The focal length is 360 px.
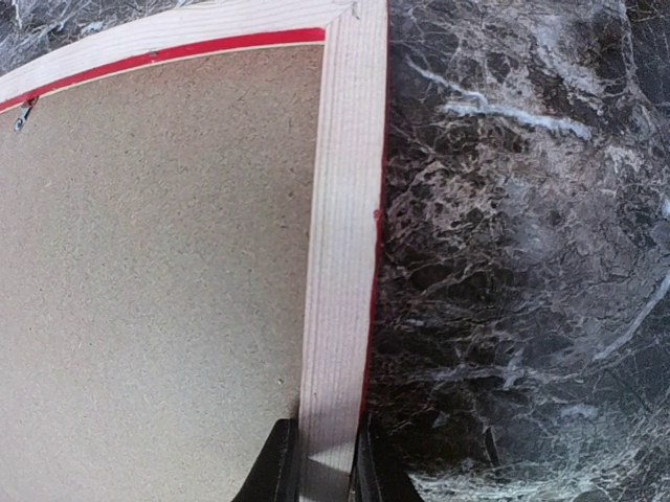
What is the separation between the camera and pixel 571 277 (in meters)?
0.09

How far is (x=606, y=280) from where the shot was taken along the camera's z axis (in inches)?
3.36

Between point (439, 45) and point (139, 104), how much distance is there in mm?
102

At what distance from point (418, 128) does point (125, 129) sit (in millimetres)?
100

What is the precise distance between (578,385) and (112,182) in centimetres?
17.2

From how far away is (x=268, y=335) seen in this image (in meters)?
0.10

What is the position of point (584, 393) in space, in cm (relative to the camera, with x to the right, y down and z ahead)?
(8.3, 4.5, 8.8)

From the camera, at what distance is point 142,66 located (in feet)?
0.35

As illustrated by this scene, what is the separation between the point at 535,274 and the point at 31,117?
21.1cm

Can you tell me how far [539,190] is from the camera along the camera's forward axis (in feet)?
0.29

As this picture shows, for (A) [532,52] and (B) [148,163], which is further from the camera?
(B) [148,163]

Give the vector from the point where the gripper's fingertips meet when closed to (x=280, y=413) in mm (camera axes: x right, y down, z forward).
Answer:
(-15, -1, 10)

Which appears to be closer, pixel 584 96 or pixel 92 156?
pixel 584 96

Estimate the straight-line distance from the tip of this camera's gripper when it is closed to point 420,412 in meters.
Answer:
0.03

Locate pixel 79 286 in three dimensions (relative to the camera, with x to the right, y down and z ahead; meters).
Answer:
(-0.096, 0.013, 0.117)

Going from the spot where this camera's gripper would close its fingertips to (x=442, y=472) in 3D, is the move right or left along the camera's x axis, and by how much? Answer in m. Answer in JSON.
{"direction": "right", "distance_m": 0.038}

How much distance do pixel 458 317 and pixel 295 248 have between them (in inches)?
1.97

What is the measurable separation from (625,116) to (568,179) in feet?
0.11

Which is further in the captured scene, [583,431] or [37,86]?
[37,86]

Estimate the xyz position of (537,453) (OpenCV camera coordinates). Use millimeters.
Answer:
(70, 67, 92)

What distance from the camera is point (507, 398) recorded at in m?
0.09

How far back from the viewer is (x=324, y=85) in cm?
9.3

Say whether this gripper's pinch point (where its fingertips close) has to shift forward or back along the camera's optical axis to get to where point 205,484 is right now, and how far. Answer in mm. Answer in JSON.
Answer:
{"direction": "forward", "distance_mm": 17}

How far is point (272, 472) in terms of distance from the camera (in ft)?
0.22

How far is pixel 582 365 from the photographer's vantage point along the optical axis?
8.8 centimetres
